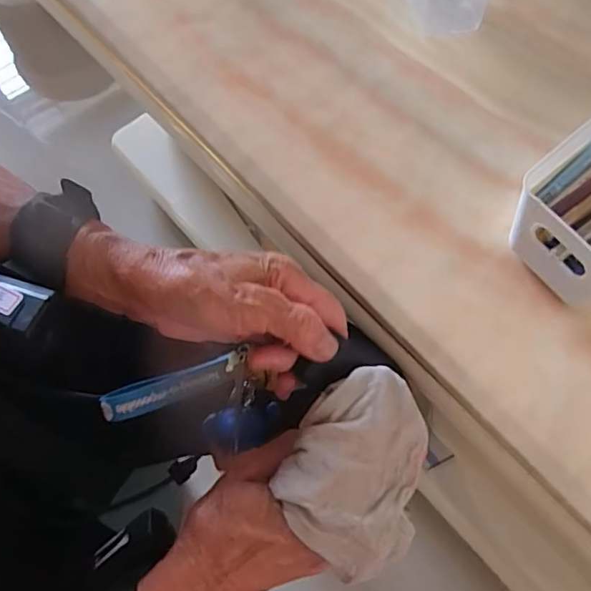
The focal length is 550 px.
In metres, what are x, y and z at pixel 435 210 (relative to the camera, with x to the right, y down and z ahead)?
(0.117, -0.071, 0.461)

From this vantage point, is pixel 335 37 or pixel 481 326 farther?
pixel 335 37

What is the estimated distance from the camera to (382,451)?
0.986 ft

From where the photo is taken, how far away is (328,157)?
0.484 m

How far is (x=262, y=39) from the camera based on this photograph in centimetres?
55.1

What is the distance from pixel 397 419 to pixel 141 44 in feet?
1.464

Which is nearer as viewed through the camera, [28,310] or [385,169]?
[28,310]

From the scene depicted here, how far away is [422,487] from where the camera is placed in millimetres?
700

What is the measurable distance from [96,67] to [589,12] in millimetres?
1061

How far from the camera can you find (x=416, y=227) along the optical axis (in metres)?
0.457

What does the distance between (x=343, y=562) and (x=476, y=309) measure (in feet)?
0.708

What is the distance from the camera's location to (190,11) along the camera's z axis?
0.562m

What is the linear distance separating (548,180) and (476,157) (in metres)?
0.090

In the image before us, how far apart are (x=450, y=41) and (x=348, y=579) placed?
47.4cm

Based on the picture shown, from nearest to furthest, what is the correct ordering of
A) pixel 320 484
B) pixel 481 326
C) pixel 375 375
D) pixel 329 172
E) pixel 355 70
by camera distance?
1. pixel 320 484
2. pixel 375 375
3. pixel 481 326
4. pixel 329 172
5. pixel 355 70

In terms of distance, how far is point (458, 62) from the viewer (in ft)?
1.695

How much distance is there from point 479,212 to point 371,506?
0.879 feet

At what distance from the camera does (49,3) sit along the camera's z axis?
63.7 cm

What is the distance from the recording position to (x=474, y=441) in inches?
17.22

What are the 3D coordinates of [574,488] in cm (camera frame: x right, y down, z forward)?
(19.0, 13.1, 37.6)

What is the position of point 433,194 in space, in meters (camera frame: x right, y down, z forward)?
(0.117, -0.085, 0.467)

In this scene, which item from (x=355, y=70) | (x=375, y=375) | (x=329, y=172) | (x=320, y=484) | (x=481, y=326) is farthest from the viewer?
(x=355, y=70)

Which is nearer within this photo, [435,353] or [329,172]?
[435,353]
